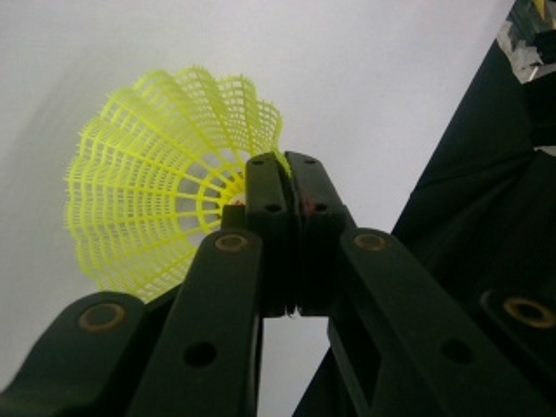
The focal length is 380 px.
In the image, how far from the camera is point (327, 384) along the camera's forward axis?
274 mm

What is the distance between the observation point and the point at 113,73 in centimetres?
13.5

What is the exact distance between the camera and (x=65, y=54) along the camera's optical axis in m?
0.127

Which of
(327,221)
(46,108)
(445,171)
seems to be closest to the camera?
(327,221)

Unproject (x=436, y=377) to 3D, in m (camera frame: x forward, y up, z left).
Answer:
(0.050, -0.022, -0.021)

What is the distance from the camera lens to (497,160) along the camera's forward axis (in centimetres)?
32.2

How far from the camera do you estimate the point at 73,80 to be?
0.424ft

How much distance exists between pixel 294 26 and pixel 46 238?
13.5cm

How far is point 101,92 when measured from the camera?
0.440 feet

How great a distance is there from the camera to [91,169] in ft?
0.427

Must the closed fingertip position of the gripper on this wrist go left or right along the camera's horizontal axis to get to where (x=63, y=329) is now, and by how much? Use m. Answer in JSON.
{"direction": "left", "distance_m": 0.033}

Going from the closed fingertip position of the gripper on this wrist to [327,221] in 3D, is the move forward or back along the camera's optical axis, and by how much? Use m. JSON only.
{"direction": "back", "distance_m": 0.021}

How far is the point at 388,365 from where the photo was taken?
6.0cm

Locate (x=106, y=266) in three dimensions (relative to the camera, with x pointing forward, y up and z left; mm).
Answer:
(139, -22, 65)

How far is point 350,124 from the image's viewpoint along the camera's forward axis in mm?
192

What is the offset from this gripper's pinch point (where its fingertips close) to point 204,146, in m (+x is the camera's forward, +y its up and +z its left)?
(0.045, 0.021, 0.030)

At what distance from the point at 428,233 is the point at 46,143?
26.0 centimetres

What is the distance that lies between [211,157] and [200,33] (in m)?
0.049

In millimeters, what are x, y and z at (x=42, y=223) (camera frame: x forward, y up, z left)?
(131, -5, 85)

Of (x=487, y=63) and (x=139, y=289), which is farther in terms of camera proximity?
(x=487, y=63)

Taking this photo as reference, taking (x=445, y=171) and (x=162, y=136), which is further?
(x=445, y=171)

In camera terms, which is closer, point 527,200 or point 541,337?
point 541,337

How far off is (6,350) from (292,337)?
125 mm

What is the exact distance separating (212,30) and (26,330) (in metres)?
0.136

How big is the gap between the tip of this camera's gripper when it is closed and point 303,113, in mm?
81

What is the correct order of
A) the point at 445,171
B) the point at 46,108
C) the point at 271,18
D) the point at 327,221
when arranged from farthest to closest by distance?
the point at 445,171, the point at 271,18, the point at 46,108, the point at 327,221

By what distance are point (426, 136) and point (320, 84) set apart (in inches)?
3.07
